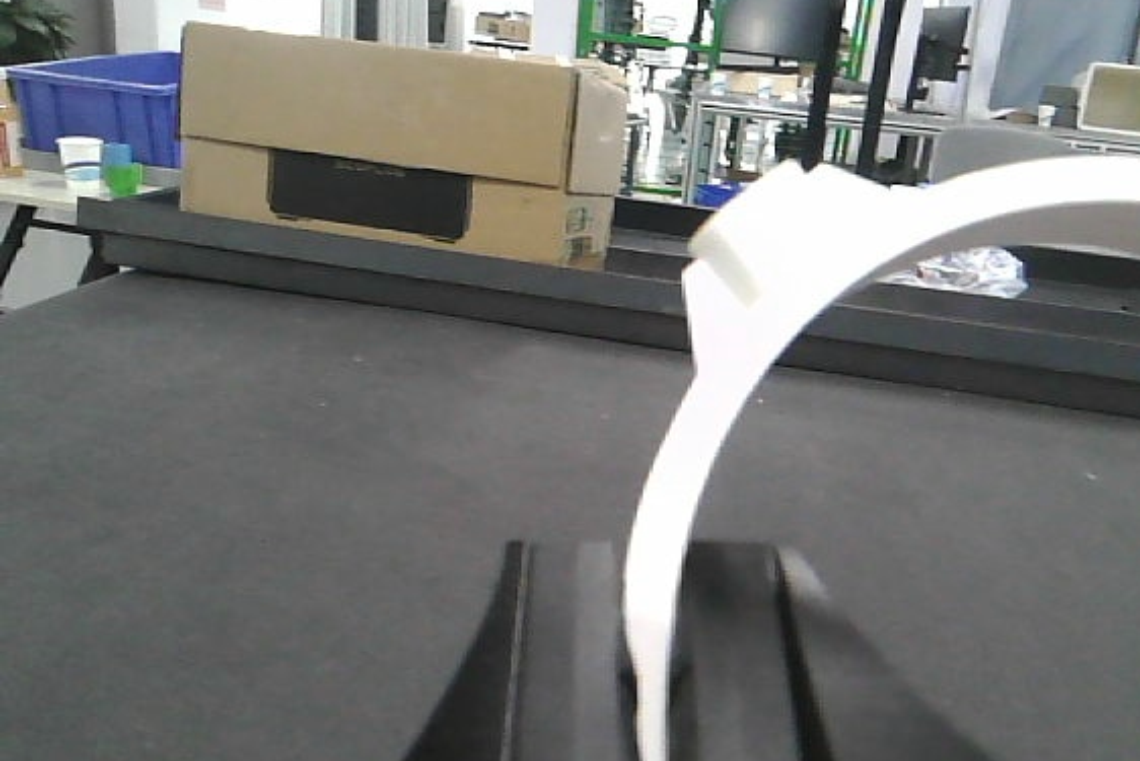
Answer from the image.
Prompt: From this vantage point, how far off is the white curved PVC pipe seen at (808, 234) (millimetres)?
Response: 119 mm

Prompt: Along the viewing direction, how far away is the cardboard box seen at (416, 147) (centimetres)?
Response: 113.4 cm

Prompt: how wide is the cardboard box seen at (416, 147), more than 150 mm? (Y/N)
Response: Y

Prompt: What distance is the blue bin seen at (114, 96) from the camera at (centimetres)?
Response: 183.0 cm

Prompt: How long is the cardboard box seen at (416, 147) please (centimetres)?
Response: 50.9 cm

